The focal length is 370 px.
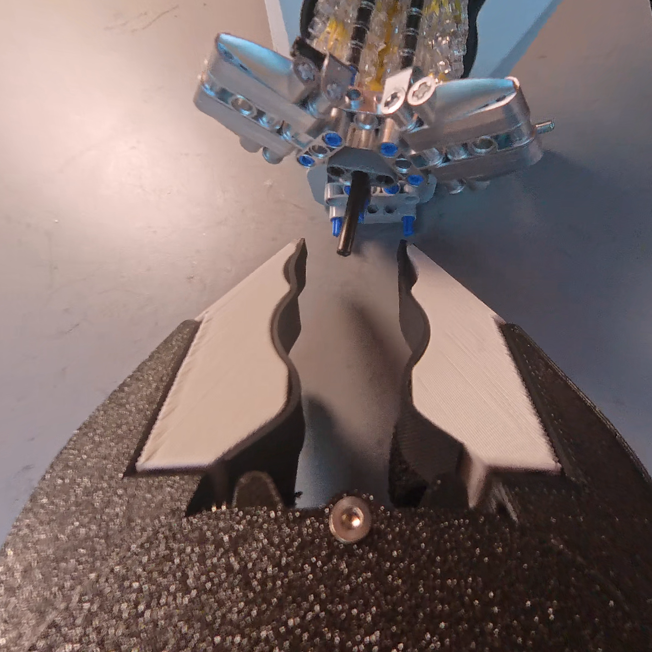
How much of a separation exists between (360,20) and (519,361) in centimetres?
11.2

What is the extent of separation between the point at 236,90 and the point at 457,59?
70 mm

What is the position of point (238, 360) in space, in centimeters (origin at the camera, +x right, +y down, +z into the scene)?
(-1.9, 0.7, 8.7)

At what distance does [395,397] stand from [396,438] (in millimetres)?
16

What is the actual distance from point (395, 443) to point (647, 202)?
0.518 feet

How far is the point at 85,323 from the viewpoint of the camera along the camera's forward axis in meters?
0.182

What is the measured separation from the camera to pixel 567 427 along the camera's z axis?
0.223 ft

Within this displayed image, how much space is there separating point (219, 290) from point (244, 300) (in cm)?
7.6

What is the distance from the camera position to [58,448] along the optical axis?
171 mm

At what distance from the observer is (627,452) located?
0.063 m

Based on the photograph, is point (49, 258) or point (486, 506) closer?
point (486, 506)

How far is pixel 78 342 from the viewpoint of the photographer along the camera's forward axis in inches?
7.09

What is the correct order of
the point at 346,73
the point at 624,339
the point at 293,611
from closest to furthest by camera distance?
1. the point at 293,611
2. the point at 346,73
3. the point at 624,339

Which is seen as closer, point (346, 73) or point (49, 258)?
point (346, 73)

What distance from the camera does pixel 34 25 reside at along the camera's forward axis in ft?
0.756

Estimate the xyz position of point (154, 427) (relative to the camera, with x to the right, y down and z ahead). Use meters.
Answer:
(-0.031, 0.018, 0.074)

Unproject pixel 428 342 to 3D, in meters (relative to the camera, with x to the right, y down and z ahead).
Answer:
(0.026, 0.004, 0.089)

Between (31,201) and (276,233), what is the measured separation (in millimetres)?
133

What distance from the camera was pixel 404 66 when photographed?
0.337 ft

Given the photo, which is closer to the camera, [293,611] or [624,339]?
[293,611]

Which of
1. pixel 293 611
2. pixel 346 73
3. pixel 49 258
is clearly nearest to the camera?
pixel 293 611

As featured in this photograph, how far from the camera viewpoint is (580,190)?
158 mm

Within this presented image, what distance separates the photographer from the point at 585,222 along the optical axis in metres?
0.155
